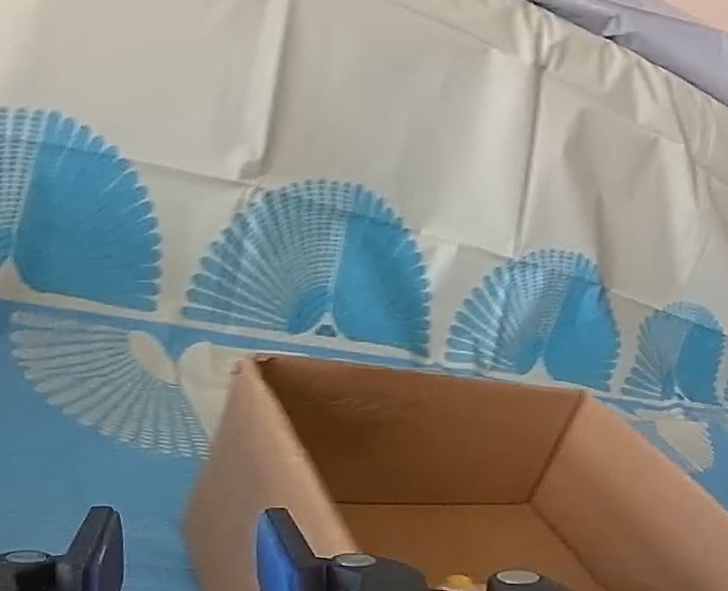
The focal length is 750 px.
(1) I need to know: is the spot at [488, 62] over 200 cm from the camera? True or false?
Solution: false
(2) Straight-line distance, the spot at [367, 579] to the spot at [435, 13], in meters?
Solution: around 0.741 m
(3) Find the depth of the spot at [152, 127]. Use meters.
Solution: around 0.624 m
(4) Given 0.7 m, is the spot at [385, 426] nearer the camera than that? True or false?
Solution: true
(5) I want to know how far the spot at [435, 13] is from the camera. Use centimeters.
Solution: around 75.4 cm
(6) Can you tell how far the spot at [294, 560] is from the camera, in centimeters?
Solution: around 11.1 cm
